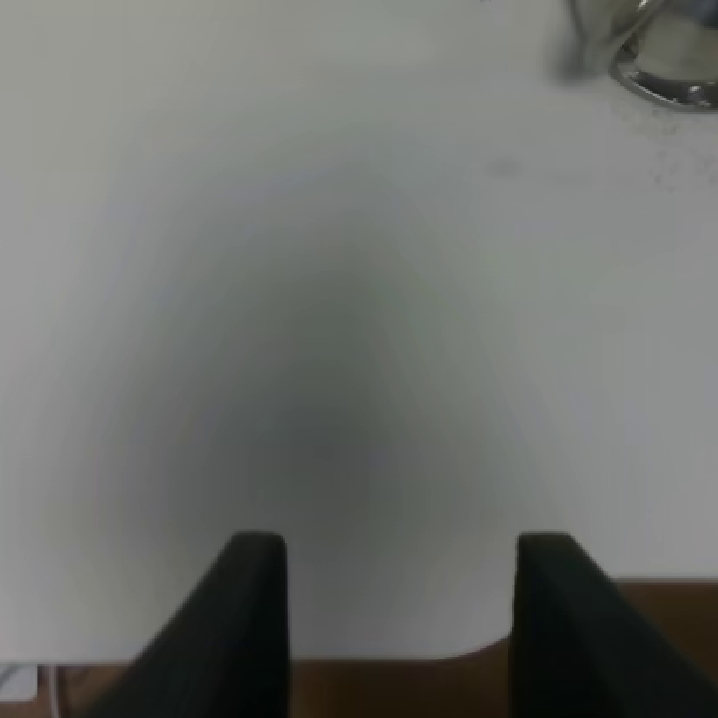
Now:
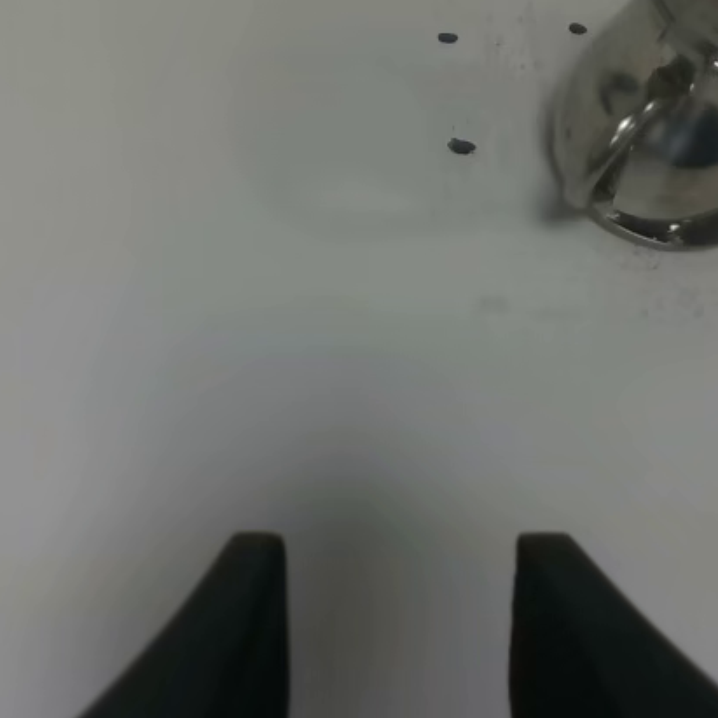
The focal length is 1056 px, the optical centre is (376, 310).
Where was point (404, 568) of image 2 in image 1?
[400, 435]
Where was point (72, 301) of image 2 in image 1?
[72, 154]
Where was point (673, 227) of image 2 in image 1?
[694, 89]
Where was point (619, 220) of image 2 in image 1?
[639, 79]
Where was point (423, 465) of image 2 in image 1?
[423, 334]
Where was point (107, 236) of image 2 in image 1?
[106, 84]
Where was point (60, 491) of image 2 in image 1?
[65, 352]
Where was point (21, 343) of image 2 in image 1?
[22, 198]
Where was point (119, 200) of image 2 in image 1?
[118, 43]
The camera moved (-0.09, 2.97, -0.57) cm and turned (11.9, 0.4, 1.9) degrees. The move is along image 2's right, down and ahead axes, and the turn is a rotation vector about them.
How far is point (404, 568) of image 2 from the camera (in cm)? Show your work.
Match in image 1: (400, 435)
Lens distortion: small
Corrected for the turn = (400, 435) rotated by (-11.9, -0.4, -1.9) degrees = (402, 666)
Shift in y = 666 - 568 = 98 px
Pixels from centre = 666 - 310 = 356 px
Depth = (focal length * move down - pixels from centre * move ahead) / shift = (1056 * 2.97 - 356 * (-0.57)) / 98 = (3136.32 - (-202.92)) / 98 = 3339.24 / 98 = 34.1 cm
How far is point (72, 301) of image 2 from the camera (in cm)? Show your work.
Match in image 1: (72, 154)
Lens distortion: small
Corrected for the turn = (72, 154) rotated by (-11.9, -0.4, -1.9) degrees = (65, 385)
Shift in y = 385 - 301 = 84 px
Pixels from centre = 385 - 310 = 75 px
Depth = (focal length * move down - pixels from centre * move ahead) / shift = (1056 * 2.97 - 75 * (-0.57)) / 84 = (3136.32 - (-42.75)) / 84 = 3179.07 / 84 = 37.8 cm
